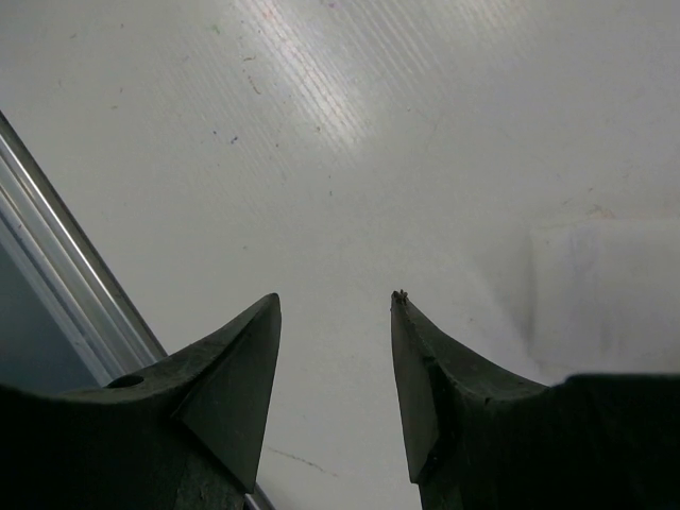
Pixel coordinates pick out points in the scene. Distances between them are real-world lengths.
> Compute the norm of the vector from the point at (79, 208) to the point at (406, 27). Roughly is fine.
About 12 in
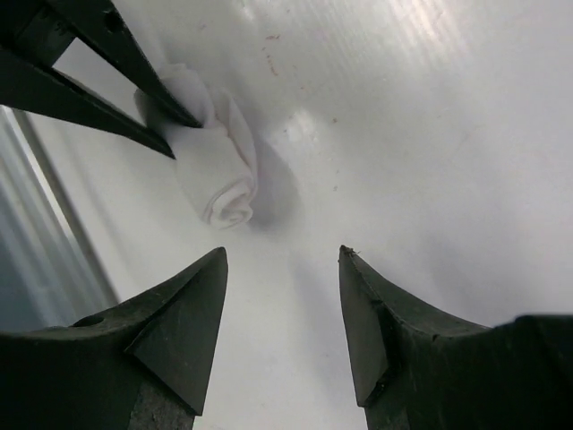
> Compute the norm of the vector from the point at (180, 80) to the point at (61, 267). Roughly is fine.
About 9 in
